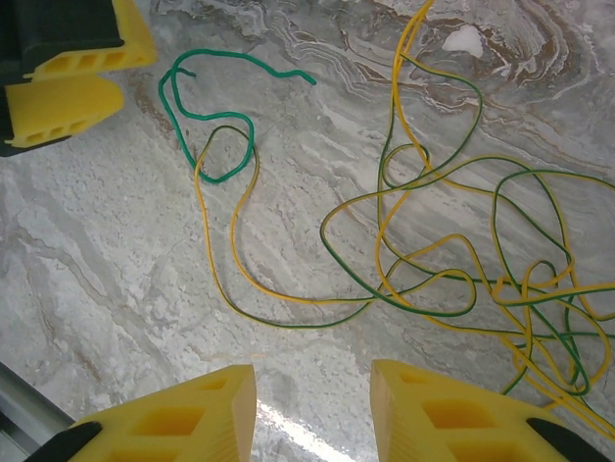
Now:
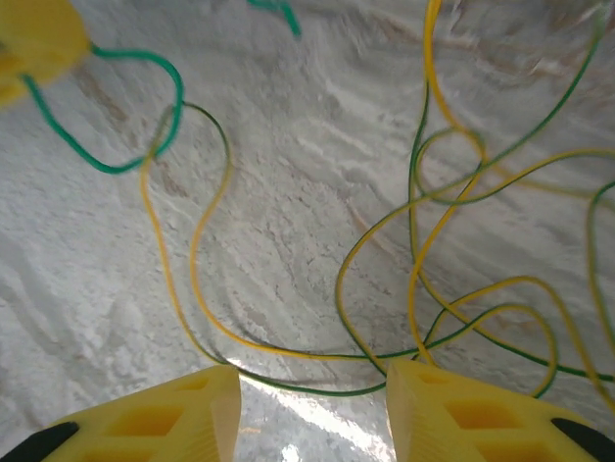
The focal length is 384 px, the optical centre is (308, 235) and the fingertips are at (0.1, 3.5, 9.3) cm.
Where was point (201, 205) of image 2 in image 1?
[228, 192]
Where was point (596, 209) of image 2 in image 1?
[500, 194]
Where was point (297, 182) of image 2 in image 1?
[300, 176]
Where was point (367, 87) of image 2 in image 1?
[352, 112]
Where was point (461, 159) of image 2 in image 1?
[413, 161]
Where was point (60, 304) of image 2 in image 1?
[110, 266]
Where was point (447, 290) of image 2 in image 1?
[403, 249]
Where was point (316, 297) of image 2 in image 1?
[311, 256]
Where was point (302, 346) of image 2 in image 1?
[299, 292]
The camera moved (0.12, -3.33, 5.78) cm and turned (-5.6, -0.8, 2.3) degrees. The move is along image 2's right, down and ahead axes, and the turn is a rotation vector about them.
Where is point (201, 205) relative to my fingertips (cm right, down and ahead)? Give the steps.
In image 1: (228, 192)
Lens distortion: small
Corrected for the turn = (228, 192) rotated by (5.6, 0.8, -2.3) degrees = (230, 157)
Parallax in y = 157 - 205 = -48 px
Pixels from centre = 157 - 235 = -78 px
Depth = (focal length * move down - pixels from centre * move ahead) / parallax = (384 * (-3.33) - (-78) * 5.78) / (-48) = (-1278.72 - (-450.84)) / (-48) = -827.88 / (-48) = 17.2 cm
Right of the camera = (x - centre x) * depth / focal length = (201 - 308) * 17.2 / 384 = -4.8 cm
Down from the camera = (y - centre y) * depth / focal length = (205 - 235) * 17.2 / 384 = -1.3 cm
From the fingertips = (right, down, depth) - fingertips = (-4.8, -1.3, 17.2) - (0.1, 3.5, 9.3) = (-4.9, -4.8, 7.9) cm
Between the fingers? no
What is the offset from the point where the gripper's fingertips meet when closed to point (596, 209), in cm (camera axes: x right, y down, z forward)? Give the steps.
In image 1: (500, 194)
Lens distortion: small
Corrected for the turn = (500, 194) rotated by (5.6, 0.8, -2.3) degrees = (507, 147)
Parallax in x = 507 - 596 = -89 px
Pixels from centre = 507 - 308 = 199 px
Depth = (focal length * move right - pixels from centre * move ahead) / parallax = (384 * 0.12 - 199 * 5.78) / (-89) = (46.08 - 1150.22) / (-89) = -1104.14 / (-89) = 12.4 cm
Right of the camera = (x - centre x) * depth / focal length = (596 - 308) * 12.4 / 384 = 9.3 cm
Down from the camera = (y - centre y) * depth / focal length = (209 - 235) * 12.4 / 384 = -0.8 cm
From the fingertips = (right, down, depth) - fingertips = (9.3, -0.8, 12.4) - (0.1, 3.5, 9.3) = (9.2, -4.3, 3.1) cm
Between the fingers? no
